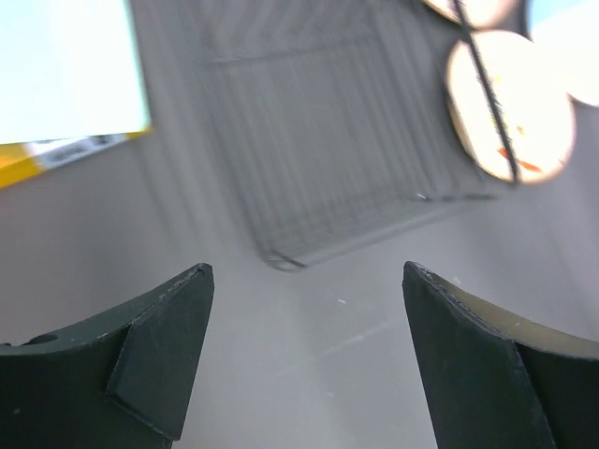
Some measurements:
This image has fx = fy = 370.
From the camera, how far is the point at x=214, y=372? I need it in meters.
0.336 m

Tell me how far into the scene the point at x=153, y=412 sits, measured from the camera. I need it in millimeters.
93 mm

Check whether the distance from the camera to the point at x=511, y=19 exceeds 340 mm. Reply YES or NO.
YES

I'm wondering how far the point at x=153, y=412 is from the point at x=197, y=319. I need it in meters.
0.038 m

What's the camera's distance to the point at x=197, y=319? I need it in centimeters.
12.9 cm

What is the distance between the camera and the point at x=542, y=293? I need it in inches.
18.4 in

